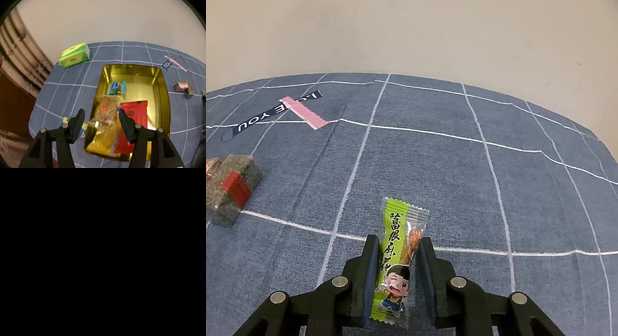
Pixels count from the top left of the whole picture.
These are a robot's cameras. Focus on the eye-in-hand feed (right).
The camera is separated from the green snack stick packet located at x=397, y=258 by 4 inches.
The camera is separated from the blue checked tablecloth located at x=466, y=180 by 7 inches.
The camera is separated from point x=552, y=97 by 13 inches.
